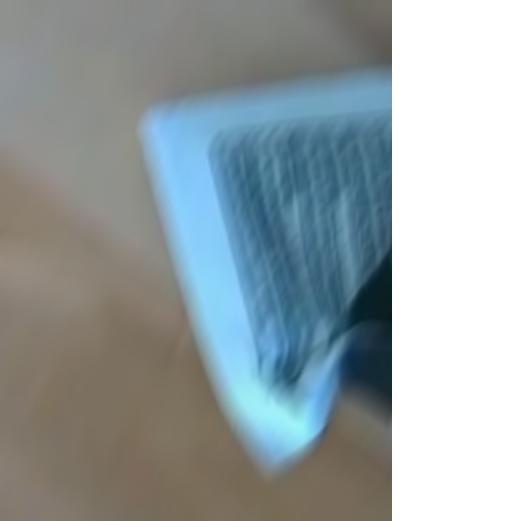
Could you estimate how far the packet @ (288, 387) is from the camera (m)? 0.102 metres, roughly.
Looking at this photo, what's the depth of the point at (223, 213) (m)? Maybe 0.108 metres.
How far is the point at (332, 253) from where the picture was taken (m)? I'd say 0.109 metres.
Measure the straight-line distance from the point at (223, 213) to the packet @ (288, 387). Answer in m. Best guess: 0.024 metres.
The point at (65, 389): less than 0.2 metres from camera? Yes.
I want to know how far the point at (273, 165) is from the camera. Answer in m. Roughly 0.110 metres from the viewpoint.
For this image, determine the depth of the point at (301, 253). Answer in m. Close to 0.109 metres.
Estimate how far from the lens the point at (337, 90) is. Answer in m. I'd say 0.112 metres.
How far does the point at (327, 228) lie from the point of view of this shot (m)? Around 0.110 metres.
